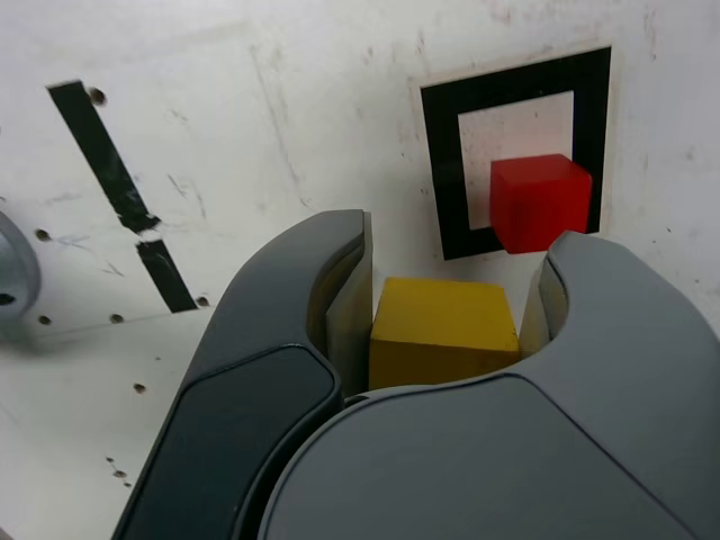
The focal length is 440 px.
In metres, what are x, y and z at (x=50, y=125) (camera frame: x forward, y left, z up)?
(0.242, 0.170, 0.081)

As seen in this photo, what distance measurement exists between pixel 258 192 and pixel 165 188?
0.055 metres

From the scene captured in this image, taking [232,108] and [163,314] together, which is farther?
[163,314]

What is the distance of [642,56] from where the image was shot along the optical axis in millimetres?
224

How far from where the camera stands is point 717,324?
312mm

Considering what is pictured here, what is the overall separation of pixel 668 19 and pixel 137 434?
46.3 cm

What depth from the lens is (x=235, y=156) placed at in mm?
251

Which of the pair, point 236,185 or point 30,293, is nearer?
point 236,185

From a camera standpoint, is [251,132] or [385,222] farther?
[385,222]

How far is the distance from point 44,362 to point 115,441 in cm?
9.7

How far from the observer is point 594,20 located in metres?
0.215

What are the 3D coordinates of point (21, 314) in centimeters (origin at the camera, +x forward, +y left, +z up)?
(29.8, 23.0, -3.0)

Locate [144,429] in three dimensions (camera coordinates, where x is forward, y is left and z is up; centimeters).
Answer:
(37.2, 18.1, -13.5)

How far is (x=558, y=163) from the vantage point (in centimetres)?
23.7

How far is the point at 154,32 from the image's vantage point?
218 mm

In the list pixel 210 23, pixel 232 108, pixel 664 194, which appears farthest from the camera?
pixel 664 194

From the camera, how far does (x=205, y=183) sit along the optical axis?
260 mm

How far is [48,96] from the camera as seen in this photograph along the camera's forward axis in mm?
234

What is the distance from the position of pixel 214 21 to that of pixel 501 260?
8.43 inches

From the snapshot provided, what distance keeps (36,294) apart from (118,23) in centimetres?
18.8

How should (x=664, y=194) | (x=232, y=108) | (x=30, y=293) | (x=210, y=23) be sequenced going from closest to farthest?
(x=210, y=23) → (x=232, y=108) → (x=664, y=194) → (x=30, y=293)

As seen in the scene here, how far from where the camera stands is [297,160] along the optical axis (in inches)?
9.94

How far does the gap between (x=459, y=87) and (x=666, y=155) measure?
0.129 meters
